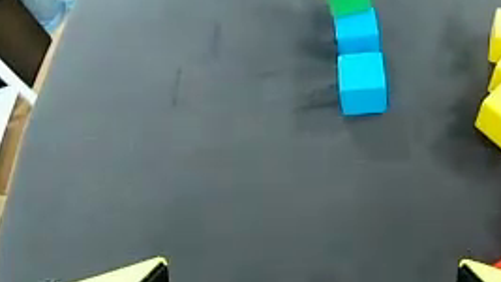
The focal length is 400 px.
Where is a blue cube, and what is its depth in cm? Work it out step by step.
Position in the image: (361, 70)
Edge pixels: (359, 53), (364, 113)
Span in pixels = sqrt((364 - 359)^2 + (113 - 53)^2) = 60 px
Physical span ≈ 4.0 cm
Distance = focal length * physical span / span in pixels = 400 * 4.0 / 60 = 26.7 cm
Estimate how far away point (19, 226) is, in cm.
27.3
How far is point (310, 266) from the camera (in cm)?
22.6
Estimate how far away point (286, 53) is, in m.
0.32
